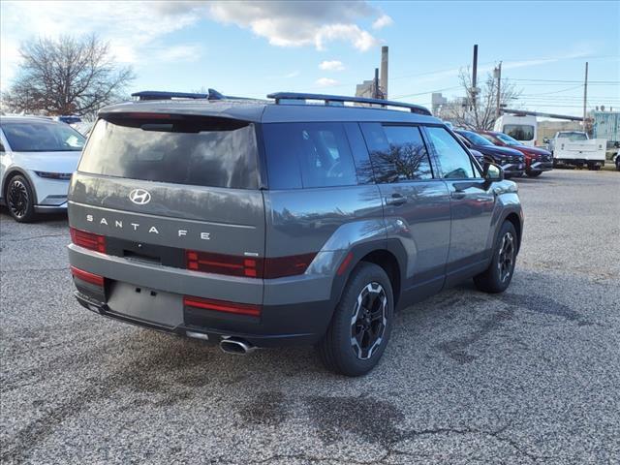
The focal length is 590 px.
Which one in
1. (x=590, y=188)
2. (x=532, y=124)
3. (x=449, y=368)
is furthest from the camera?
(x=532, y=124)

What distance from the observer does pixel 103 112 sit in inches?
154

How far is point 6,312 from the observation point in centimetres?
517

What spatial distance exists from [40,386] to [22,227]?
20.9ft

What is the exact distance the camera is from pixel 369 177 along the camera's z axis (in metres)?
3.97

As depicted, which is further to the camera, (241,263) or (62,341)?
(62,341)

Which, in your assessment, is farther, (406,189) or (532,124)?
(532,124)

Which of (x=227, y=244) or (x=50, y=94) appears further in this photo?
(x=50, y=94)

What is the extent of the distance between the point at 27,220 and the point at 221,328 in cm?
749

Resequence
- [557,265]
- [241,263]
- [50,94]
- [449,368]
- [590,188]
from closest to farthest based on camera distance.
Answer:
[241,263] → [449,368] → [557,265] → [590,188] → [50,94]

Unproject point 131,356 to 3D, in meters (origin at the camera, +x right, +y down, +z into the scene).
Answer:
(-1.28, 0.89, 4.21)

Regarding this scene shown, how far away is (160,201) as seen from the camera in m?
3.46

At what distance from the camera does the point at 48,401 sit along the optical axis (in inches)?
139

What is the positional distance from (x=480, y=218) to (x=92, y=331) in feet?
11.5

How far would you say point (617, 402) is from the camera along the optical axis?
12.0 ft

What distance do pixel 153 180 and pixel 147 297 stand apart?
28.2 inches

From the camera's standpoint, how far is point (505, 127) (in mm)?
30062

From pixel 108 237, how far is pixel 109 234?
2cm

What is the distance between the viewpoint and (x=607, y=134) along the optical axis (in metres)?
45.1

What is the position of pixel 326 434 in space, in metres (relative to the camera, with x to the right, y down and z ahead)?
(0.09, 1.10, 3.19)

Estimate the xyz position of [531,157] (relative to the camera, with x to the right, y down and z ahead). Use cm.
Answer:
(832, -282, 2212)

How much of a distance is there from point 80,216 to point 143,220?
26.1 inches

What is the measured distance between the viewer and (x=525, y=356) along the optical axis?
171 inches
